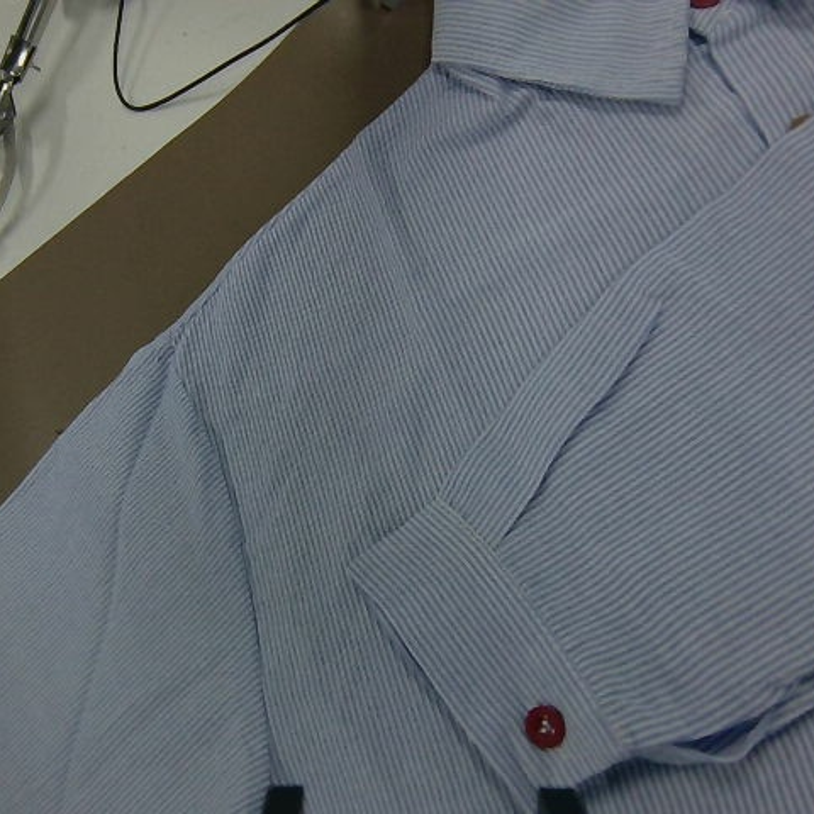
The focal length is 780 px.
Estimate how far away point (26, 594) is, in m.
0.381
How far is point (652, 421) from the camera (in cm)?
26.4
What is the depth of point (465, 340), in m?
0.306
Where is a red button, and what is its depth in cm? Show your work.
Position in the image: (543, 724)
Opposite edges: (545, 706), (545, 750)
Span in the image = 750 - 706 = 44 px
Actual span ~ 1.3 cm
Depth = focal length * actual span / span in the image = 780 * 1.3 / 44 = 23.0 cm
